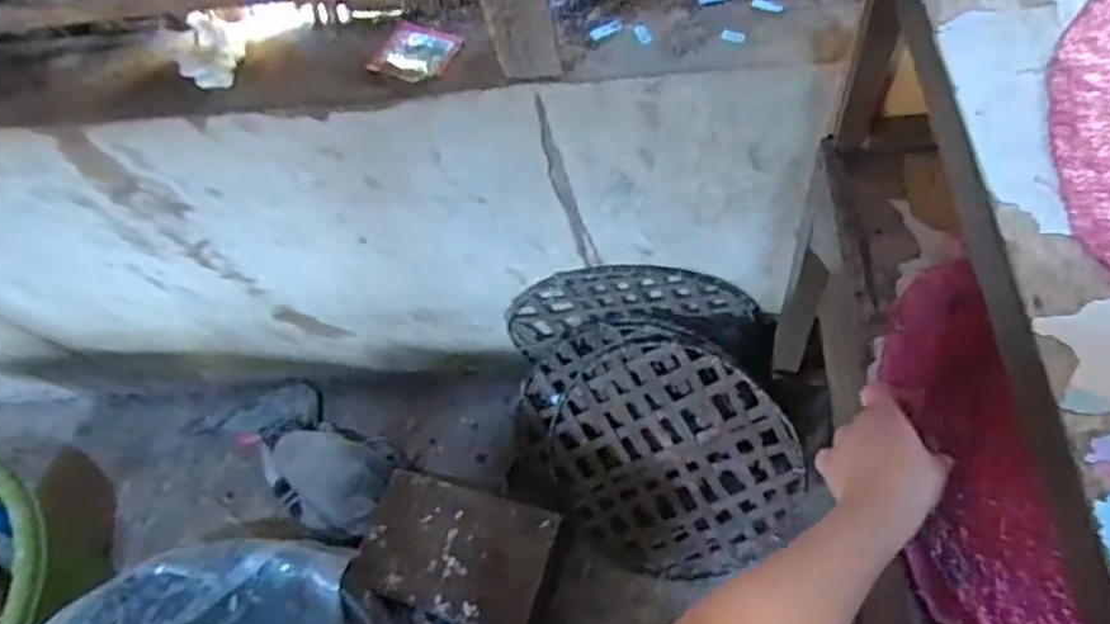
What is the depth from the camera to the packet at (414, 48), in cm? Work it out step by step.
Edges: (366, 67), (462, 38)
True span across the line of sight ≈ 10.8 cm
Span in the image = √((462 − 366)² + (67 − 38)²) = 100 px
Focal length ≈ 740 px
Depth = focal length × true span ÷ span in the image = 740 × 10.8 ÷ 100 = 79.9 cm
